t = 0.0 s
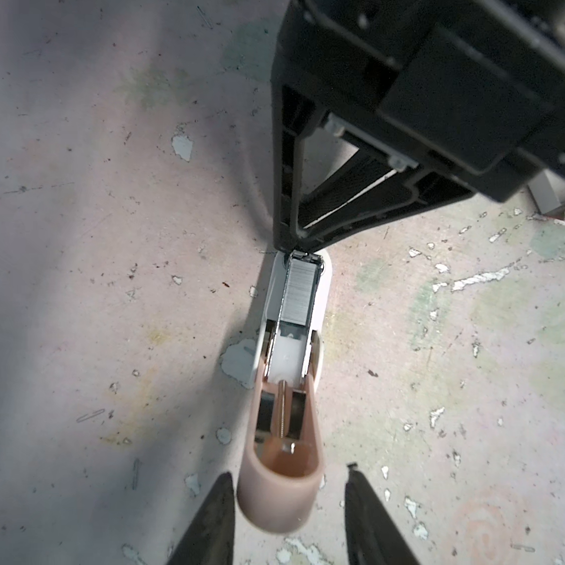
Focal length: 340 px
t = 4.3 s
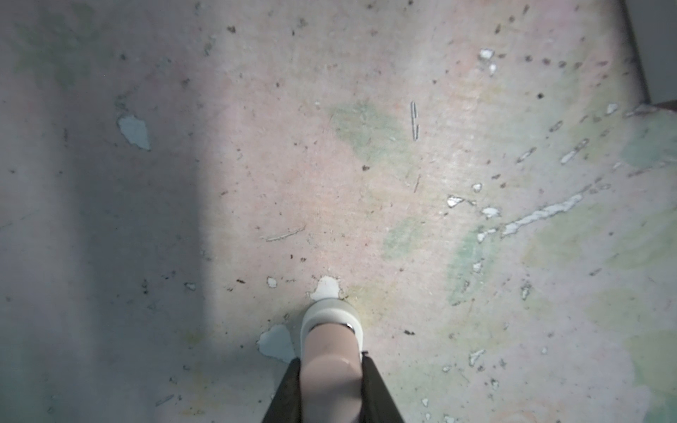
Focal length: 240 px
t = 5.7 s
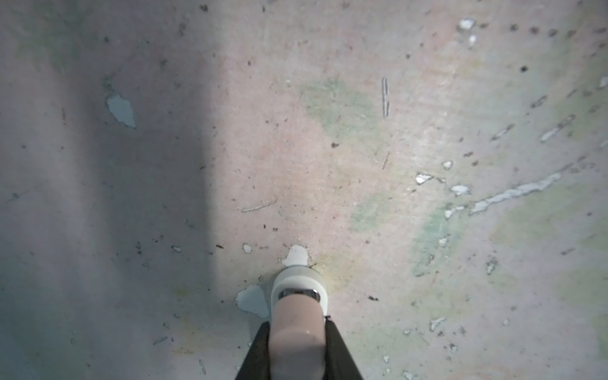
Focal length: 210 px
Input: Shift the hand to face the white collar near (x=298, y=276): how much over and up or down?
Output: 0.2 cm right and 1.7 cm up
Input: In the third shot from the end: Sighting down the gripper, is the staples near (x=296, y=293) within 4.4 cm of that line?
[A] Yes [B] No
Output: [A]
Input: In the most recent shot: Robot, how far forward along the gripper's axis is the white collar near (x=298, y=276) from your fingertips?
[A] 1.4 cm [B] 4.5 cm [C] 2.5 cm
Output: [A]
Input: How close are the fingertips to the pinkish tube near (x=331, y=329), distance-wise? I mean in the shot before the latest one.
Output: 1.9 cm
